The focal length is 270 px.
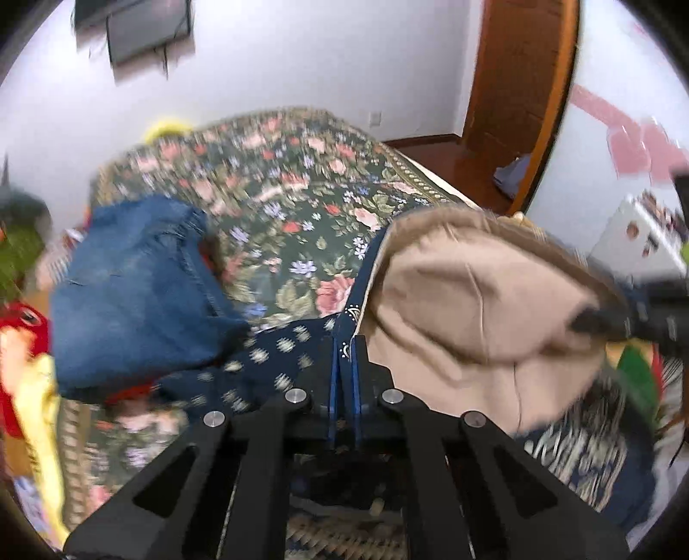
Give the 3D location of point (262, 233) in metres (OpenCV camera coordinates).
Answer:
(-0.102, -0.056, 0.323)

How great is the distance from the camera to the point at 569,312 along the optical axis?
0.11 meters

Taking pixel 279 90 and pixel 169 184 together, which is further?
pixel 279 90

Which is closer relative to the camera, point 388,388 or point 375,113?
point 388,388

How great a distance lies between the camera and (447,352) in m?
0.14

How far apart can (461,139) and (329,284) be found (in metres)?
2.16

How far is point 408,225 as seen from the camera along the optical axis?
0.15m

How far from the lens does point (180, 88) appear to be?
0.77m

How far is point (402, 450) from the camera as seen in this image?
61 mm

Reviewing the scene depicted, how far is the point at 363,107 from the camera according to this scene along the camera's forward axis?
1.35 m

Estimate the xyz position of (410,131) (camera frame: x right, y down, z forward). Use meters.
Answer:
(0.481, -1.058, 1.660)

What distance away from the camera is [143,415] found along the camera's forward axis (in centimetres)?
21.1

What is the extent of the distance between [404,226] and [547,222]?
125.1cm

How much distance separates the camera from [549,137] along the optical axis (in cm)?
72.7

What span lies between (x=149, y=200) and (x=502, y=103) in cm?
204.3

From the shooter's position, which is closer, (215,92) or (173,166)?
(173,166)

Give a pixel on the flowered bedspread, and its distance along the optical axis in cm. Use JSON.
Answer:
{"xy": [302, 207], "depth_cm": 33.1}

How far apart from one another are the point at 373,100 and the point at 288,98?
0.54m

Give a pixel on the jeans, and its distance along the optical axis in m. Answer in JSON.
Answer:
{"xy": [138, 297], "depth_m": 0.193}
